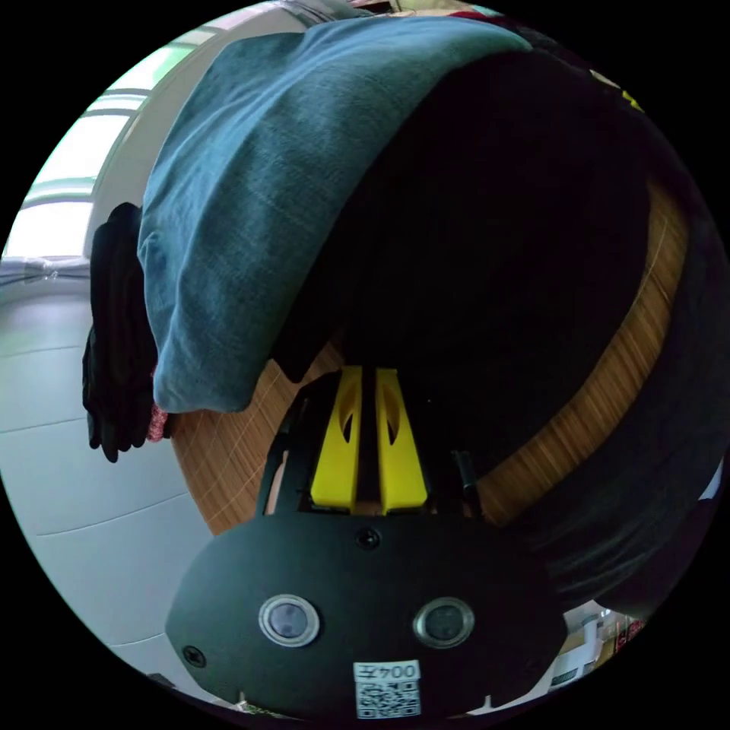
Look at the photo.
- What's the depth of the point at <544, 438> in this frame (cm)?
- 14.7cm or so.
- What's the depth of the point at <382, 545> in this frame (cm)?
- 4.4cm or so.
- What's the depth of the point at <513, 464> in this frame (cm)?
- 16.0cm or so.
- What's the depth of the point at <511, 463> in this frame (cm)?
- 16.2cm or so.
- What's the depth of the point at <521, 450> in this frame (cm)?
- 15.8cm or so.
